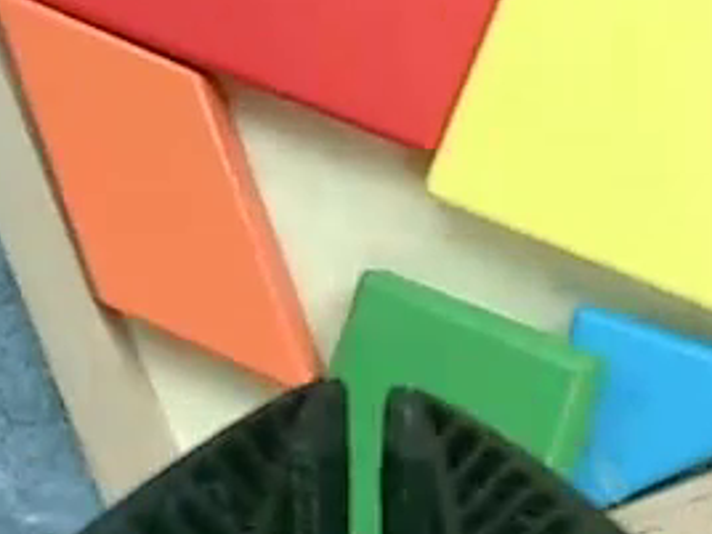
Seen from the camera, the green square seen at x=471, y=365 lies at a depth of 157 millimeters.
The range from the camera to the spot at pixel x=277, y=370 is 168 millimeters.
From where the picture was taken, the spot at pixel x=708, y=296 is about 152 millimeters away.
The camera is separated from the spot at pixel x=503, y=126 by 157 millimeters.
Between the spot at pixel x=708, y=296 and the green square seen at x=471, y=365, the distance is 32 millimeters.
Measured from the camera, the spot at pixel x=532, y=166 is 157 millimeters away.
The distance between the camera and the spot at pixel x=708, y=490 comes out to 154 millimeters.
